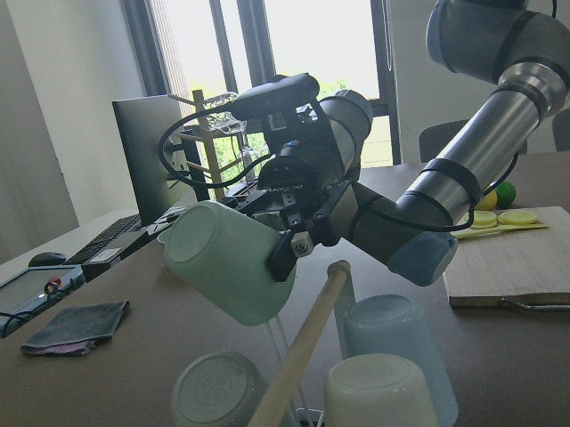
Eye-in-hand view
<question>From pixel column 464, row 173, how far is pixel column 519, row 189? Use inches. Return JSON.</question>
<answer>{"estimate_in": 24.4}</answer>
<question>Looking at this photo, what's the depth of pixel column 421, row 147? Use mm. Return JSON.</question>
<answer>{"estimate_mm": 1906}</answer>
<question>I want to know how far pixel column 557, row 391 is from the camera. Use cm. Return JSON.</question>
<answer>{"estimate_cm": 39.3}</answer>
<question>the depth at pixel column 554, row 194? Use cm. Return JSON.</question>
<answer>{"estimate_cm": 88.6}</answer>
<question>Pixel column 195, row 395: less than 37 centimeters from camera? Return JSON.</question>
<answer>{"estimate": true}</answer>
